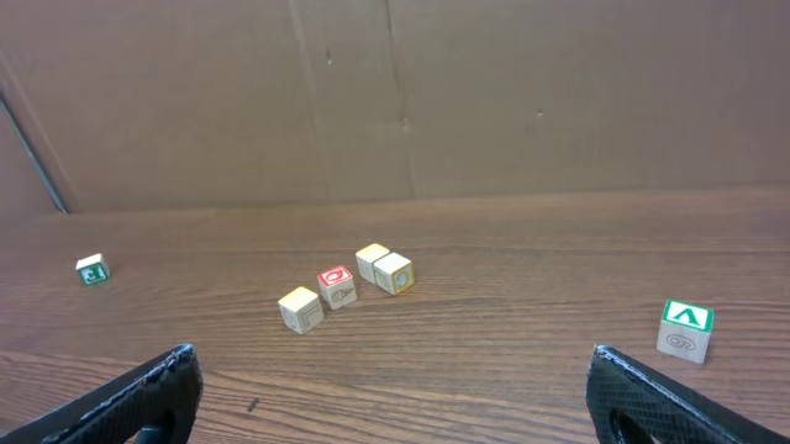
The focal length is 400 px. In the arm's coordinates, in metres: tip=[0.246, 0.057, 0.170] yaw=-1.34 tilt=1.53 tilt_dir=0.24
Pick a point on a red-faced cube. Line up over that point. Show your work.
Red-faced cube: pixel (336, 283)
Spot straight below the gripper: below the picture
Gap right in the picture ≈ -0.085 m
Gap up in the picture ≈ 0.272 m
Picture right, in the arm's axes = (cos(yaw), sin(yaw)) = (cos(-1.34), sin(-1.34)) = (0.229, -0.973)
Picture up, in the arm's axes = (-sin(yaw), cos(yaw)) = (0.973, 0.229)
Move = gap right * picture right + gap up * picture up = -0.085 * (0.229, -0.973) + 0.272 * (0.973, 0.229) = (0.245, 0.145) m
Goal = tip + move = (0.246, 0.057) + (0.245, 0.145) = (0.491, 0.202) m
Distance to move = sqrt(0.245^2 + 0.145^2) = 0.285 m
Lined up to begin with (within 0.02 m)? 0.285 >= 0.02, so no
